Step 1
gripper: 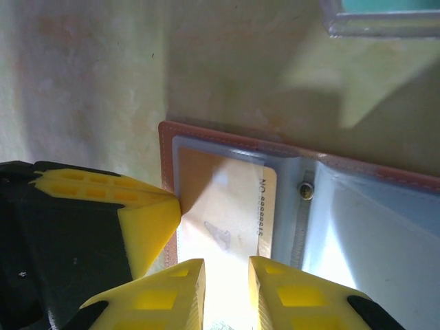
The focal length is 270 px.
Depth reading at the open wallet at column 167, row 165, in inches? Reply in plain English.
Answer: As far as I can tell, the open wallet at column 167, row 165 is 5.7 inches from the camera.
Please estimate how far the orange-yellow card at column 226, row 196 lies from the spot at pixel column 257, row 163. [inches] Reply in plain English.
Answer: Going straight from the orange-yellow card at column 226, row 196 to the spot at pixel column 257, row 163 covers 0.9 inches.
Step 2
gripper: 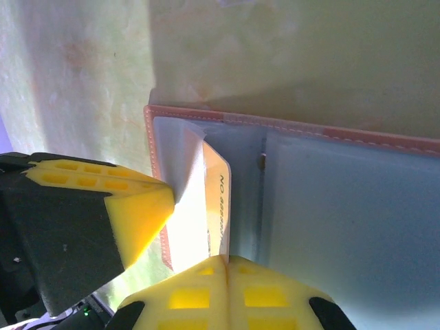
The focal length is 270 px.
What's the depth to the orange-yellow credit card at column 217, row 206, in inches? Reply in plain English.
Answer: The orange-yellow credit card at column 217, row 206 has a depth from the camera of 4.3 inches.
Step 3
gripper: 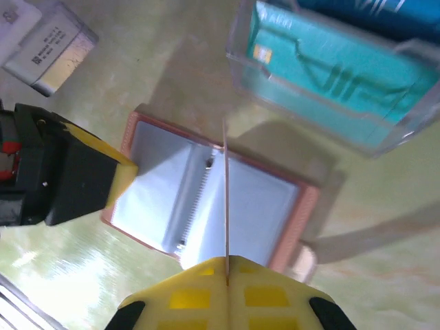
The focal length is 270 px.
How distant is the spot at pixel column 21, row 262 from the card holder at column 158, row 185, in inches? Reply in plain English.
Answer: A straight line from the card holder at column 158, row 185 to the spot at pixel column 21, row 262 would be 8.7 inches long.
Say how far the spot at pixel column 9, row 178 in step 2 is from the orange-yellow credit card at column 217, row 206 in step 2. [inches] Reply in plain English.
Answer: Going straight from the spot at pixel column 9, row 178 in step 2 to the orange-yellow credit card at column 217, row 206 in step 2 covers 3.3 inches.
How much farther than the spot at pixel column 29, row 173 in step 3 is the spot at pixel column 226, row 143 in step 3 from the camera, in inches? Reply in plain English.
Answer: The depth of the spot at pixel column 226, row 143 in step 3 exceeds that of the spot at pixel column 29, row 173 in step 3 by 2.7 inches.
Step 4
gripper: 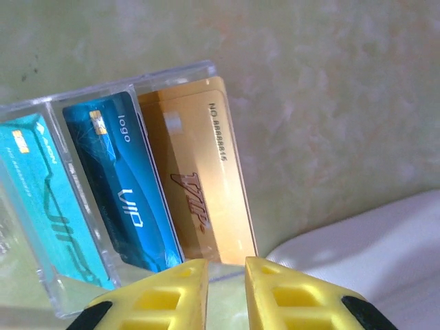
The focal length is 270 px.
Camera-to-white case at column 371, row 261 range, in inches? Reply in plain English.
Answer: The camera depth at the white case at column 371, row 261 is 6.7 inches.
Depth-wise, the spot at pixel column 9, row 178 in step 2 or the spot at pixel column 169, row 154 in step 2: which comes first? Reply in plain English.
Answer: Of the two, the spot at pixel column 9, row 178 in step 2 and the spot at pixel column 169, row 154 in step 2, the one nearest the camera is the spot at pixel column 9, row 178 in step 2.
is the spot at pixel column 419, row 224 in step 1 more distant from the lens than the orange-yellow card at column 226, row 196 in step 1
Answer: No
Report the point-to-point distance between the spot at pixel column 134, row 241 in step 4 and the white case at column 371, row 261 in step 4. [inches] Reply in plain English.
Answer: The actual distance between the spot at pixel column 134, row 241 in step 4 and the white case at column 371, row 261 in step 4 is close to 5.8 inches.
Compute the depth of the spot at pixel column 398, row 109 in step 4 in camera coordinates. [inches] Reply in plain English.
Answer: The spot at pixel column 398, row 109 in step 4 appears at a camera distance of 8.6 inches.
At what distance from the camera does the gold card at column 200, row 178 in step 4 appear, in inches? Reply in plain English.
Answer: The gold card at column 200, row 178 in step 4 is at a depth of 4.9 inches.
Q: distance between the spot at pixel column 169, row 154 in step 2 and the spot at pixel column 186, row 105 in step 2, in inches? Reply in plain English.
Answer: The spot at pixel column 169, row 154 in step 2 and the spot at pixel column 186, row 105 in step 2 are 1.2 inches apart.
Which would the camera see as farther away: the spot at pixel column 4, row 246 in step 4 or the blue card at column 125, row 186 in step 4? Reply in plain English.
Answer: Of the spot at pixel column 4, row 246 in step 4 and the blue card at column 125, row 186 in step 4, the one sitting further away is the spot at pixel column 4, row 246 in step 4.
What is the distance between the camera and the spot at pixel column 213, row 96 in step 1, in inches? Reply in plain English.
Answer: From where the picture was taken, the spot at pixel column 213, row 96 in step 1 is about 4.6 inches away.
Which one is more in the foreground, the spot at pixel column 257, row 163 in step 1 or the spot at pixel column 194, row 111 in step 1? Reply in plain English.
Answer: In the comparison between the spot at pixel column 257, row 163 in step 1 and the spot at pixel column 194, row 111 in step 1, the closer to the camera is the spot at pixel column 257, row 163 in step 1.
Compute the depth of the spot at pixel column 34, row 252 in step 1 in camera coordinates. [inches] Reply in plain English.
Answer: The spot at pixel column 34, row 252 in step 1 has a depth from the camera of 3.7 inches.
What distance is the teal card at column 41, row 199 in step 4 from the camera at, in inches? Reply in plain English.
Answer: From where the picture was taken, the teal card at column 41, row 199 in step 4 is about 5.3 inches away.
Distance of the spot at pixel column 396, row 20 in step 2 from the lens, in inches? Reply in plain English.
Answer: Seen from the camera, the spot at pixel column 396, row 20 in step 2 lies at a depth of 2.5 inches.
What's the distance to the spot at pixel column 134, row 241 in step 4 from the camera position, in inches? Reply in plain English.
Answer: The spot at pixel column 134, row 241 in step 4 sits 5.5 inches from the camera.
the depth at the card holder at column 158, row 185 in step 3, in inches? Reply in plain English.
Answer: The range from the camera to the card holder at column 158, row 185 in step 3 is 8.2 inches.
